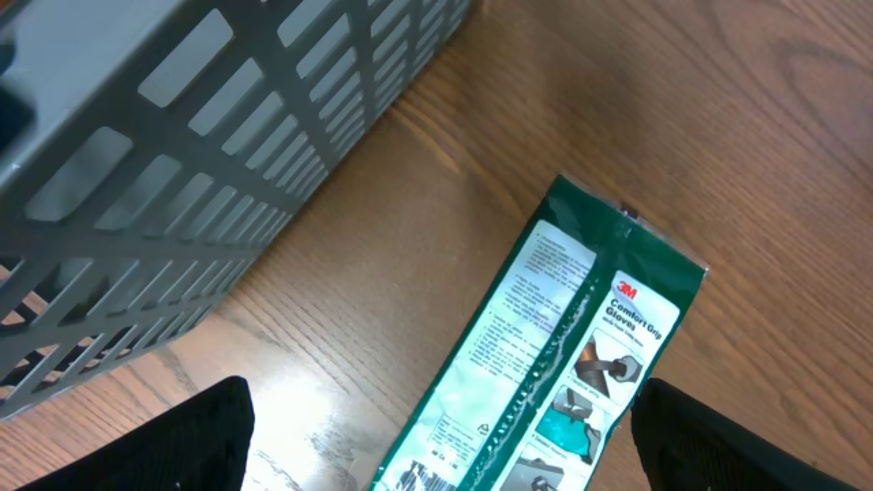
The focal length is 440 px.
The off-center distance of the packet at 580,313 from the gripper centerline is 104 mm right.
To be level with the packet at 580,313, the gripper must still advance 202 mm.
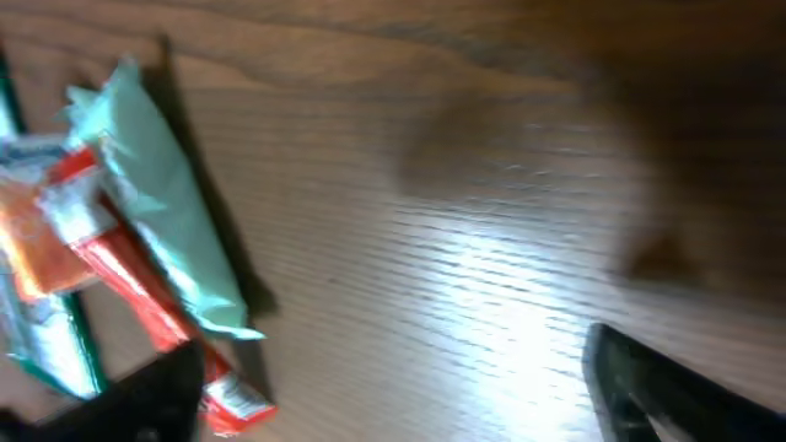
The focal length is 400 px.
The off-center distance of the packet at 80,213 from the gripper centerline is 117 mm left.
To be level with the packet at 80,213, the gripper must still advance 64 mm.
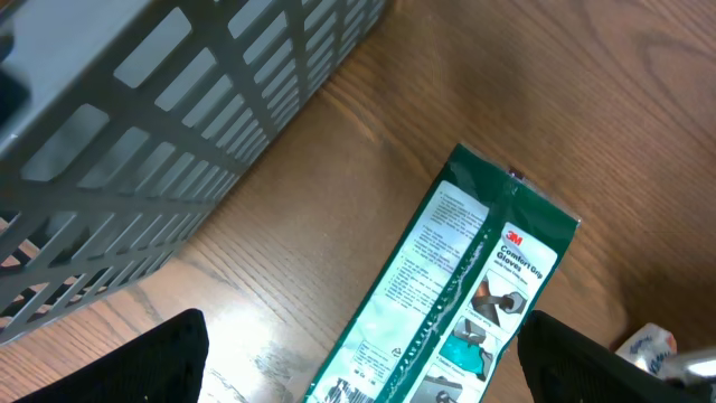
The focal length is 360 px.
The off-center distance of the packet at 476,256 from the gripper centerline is 104 mm right.
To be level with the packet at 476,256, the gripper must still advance 202 mm.
